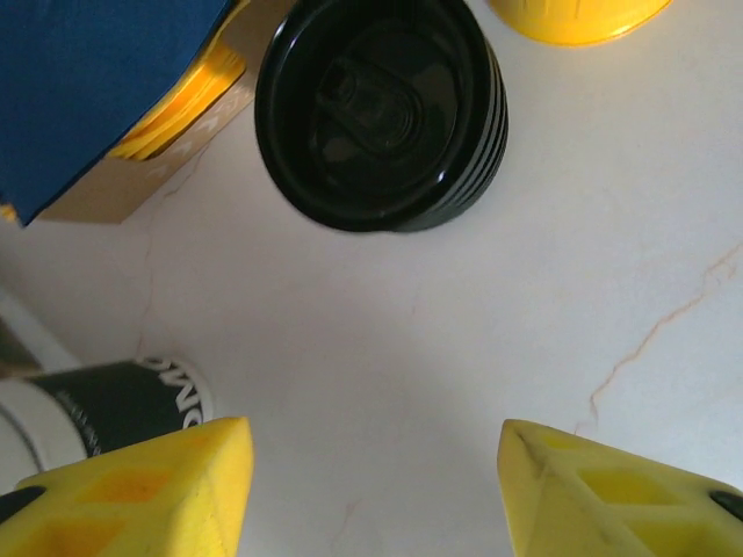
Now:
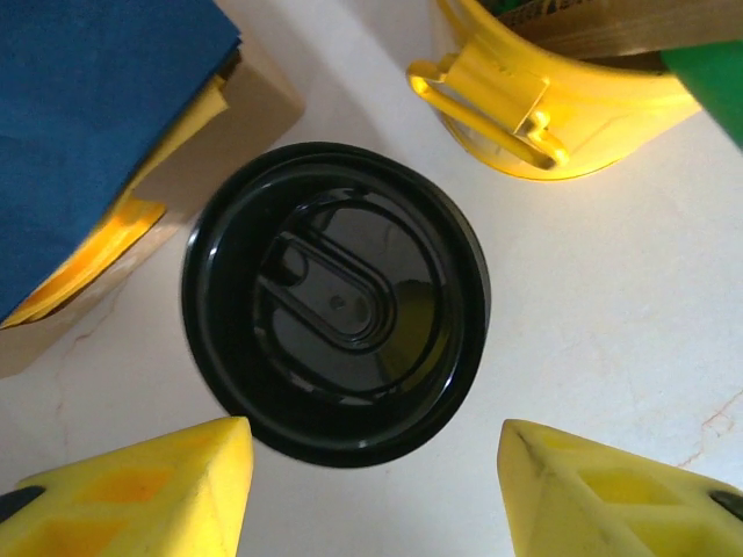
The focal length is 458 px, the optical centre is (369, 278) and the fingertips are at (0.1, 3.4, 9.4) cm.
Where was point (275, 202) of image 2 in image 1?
[335, 24]
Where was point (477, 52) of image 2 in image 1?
out of view
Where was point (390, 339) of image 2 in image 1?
[417, 147]
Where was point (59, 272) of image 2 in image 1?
[162, 108]
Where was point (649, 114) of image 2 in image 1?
out of view
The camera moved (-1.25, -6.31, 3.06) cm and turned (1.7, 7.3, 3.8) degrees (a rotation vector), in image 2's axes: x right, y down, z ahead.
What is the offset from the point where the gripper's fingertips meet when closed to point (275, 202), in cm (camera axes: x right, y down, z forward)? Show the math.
In image 1: (335, 24)
Lens distortion: small
Without the rotation = (335, 24) rotated by (-1.7, -7.3, -3.8) degrees = (260, 41)
Parallax in y = 41 - 202 = -161 px
Pixels from centre = 41 - 278 = -237 px
Depth = (focal length * move down - pixels from centre * move ahead) / parallax = (458 * (-6.31) - (-237) * 3.06) / (-161) = (-2889.98 - (-725.22)) / (-161) = -2164.76 / (-161) = 13.4 cm
Right of the camera = (x - centre x) * depth / focal length = (275 - 369) * 13.4 / 458 = -2.8 cm
Down from the camera = (y - centre y) * depth / focal length = (202 - 278) * 13.4 / 458 = -2.2 cm
From the fingertips = (right, down, depth) - fingertips = (-2.8, -2.2, 13.4) - (0.1, 3.4, 9.4) = (-2.9, -5.6, 4.0) cm
Between the fingers? no
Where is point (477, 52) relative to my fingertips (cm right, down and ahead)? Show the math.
In image 1: out of view, so can't triangulate
Estimated depth: about 8.7 cm
Right of the camera = (x - centre x) * depth / focal length = (477 - 369) * 8.7 / 458 = 2.1 cm
Down from the camera = (y - centre y) * depth / focal length = (52 - 278) * 8.7 / 458 = -4.3 cm
From the fingertips = (right, down, depth) - fingertips = (2.1, -4.3, 8.7) - (0.1, 3.4, 9.4) = (2.0, -7.7, -0.7) cm
Between the fingers? no
